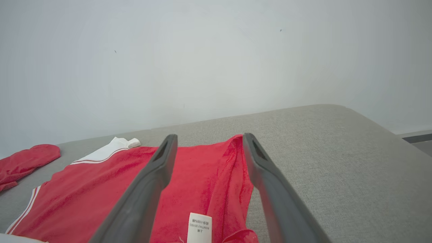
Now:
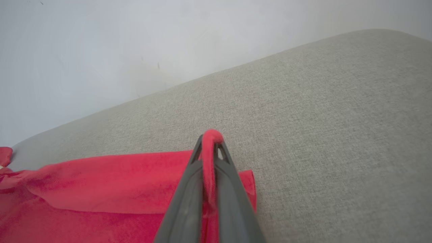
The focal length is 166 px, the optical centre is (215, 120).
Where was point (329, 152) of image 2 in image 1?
[290, 161]
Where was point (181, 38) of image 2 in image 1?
[205, 90]
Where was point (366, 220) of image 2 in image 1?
[302, 187]
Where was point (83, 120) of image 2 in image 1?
[128, 134]
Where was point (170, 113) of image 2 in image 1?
[200, 136]
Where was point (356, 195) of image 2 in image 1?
[300, 178]
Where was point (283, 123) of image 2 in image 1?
[269, 147]
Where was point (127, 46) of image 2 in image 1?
[166, 89]
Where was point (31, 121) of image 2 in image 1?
[61, 131]
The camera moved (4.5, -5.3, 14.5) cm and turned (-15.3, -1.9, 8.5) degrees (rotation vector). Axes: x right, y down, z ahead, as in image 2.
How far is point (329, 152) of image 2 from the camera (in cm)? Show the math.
Same point in image 1: (290, 161)
Lens distortion: small
Corrected for the turn = (290, 161) rotated by (15.3, 1.9, -8.5) degrees = (297, 105)
Shift in y = 105 - 152 = -47 px
Pixels from centre = 105 - 120 = -15 px
Depth = (focal length * move down - pixels from centre * move ahead) / shift = (166 * (-5.3) - (-15) * 14.5) / (-47) = (-879.8 - (-217.5)) / (-47) = -662.3 / (-47) = 14.1 cm
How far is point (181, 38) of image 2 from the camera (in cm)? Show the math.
Same point in image 1: (205, 90)
Lens distortion: small
Corrected for the turn = (205, 90) rotated by (15.3, 1.9, -8.5) degrees = (202, 43)
Shift in x = 202 - 181 = 21 px
Pixels from centre = 202 - 215 = -13 px
Depth = (focal length * move right - pixels from centre * move ahead) / shift = (166 * 4.5 - (-13) * 14.5) / 21 = (747 - (-188.5)) / 21 = 935.5 / 21 = 44.5 cm
